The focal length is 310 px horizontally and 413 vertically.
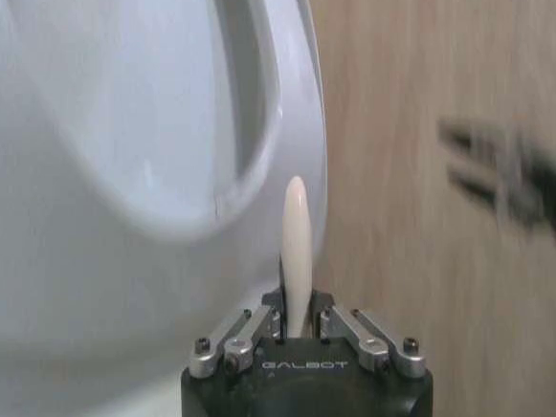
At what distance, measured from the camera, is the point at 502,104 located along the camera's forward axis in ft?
1.530

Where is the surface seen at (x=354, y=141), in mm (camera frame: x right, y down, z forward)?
(146, -98, 600)

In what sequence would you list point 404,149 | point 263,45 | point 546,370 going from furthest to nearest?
point 404,149
point 546,370
point 263,45

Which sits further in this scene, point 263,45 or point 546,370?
point 546,370

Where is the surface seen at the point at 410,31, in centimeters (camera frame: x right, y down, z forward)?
(23.8, -24.1, 55.5)

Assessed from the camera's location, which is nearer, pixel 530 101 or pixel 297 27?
pixel 297 27

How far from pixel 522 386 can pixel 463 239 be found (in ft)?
0.552

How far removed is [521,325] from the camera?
435mm

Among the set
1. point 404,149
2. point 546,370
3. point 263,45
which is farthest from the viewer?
point 404,149

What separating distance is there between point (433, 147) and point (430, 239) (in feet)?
0.381

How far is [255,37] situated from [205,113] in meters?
0.071

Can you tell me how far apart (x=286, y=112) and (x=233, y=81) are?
0.184ft

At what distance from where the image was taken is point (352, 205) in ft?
1.945

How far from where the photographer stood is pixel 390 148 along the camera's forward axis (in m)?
0.559

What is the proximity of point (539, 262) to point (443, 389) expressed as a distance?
0.199 m

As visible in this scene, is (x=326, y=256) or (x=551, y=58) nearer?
(x=551, y=58)

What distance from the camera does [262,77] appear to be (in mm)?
290

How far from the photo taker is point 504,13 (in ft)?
1.554

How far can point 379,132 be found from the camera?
0.574m

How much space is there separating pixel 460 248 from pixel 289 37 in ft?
1.215

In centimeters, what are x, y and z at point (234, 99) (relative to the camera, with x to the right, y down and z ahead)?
(-4.2, -7.7, 29.7)

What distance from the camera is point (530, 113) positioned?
446 mm

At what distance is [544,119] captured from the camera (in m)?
0.437
